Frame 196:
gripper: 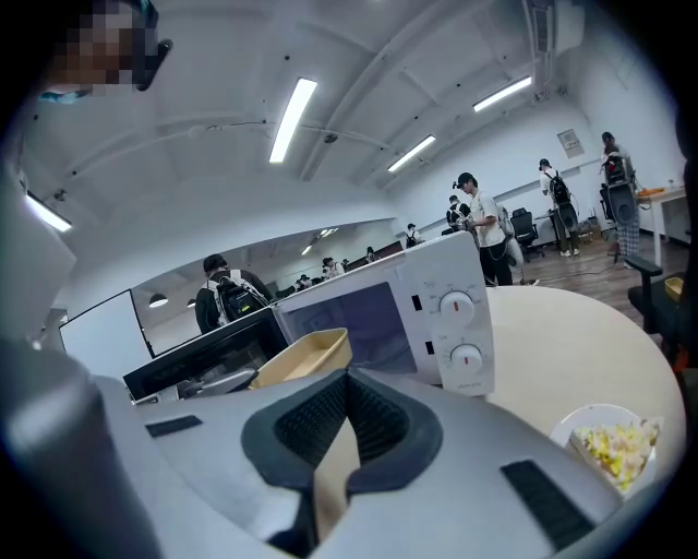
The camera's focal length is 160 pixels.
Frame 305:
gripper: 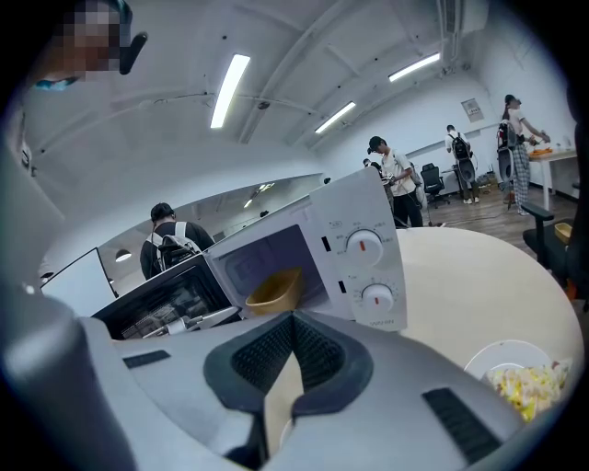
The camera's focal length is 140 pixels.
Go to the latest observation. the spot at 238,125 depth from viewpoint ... 8.0 ft
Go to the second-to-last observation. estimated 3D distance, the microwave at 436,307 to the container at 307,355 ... 0.8 ft
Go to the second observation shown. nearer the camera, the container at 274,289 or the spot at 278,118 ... the container at 274,289
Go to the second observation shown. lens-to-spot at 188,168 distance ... 7.3 ft
